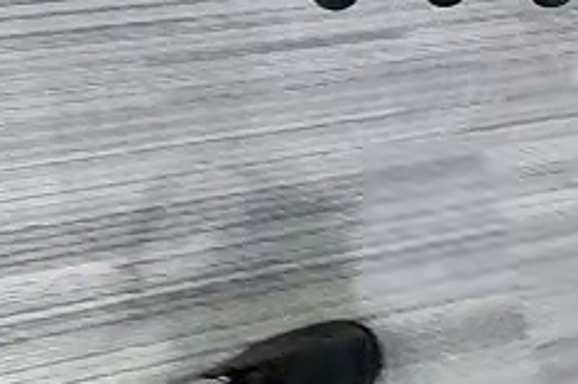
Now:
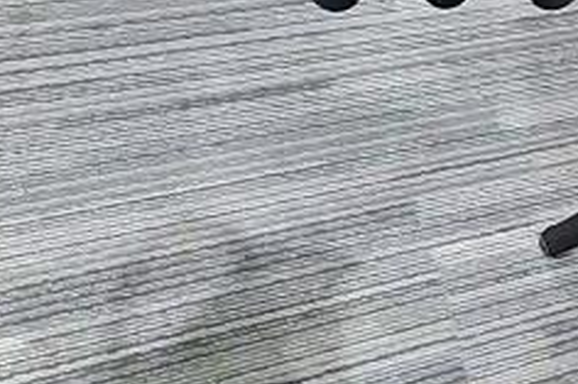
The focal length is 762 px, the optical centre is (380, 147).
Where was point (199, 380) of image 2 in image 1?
[274, 312]
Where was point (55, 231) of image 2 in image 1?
[141, 164]
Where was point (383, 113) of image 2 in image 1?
[458, 64]
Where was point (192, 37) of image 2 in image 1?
out of view
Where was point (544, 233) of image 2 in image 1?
out of view
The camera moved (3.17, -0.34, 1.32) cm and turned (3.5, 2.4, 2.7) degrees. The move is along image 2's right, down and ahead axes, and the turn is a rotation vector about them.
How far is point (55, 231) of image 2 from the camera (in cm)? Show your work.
Same point in image 1: (141, 164)
Lens distortion: small
With the camera's turn undone = (141, 164) rotated by (-3.5, -2.4, -2.7) degrees = (107, 223)
Shift in x = 107 − 55 = 52 px
Pixels from centre = 107 − 380 = -273 px
Depth = (focal length × move right − pixels from centre × move ahead) ÷ shift = (762 × 3.17 − (-273) × 1.32) ÷ 52 = (2415.54 − (-360.36)) ÷ 52 = 2775.9 ÷ 52 = 53.4 cm
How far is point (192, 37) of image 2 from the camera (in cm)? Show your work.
Same point in image 1: out of view, so can't triangulate
Depth ≈ 60.5 cm
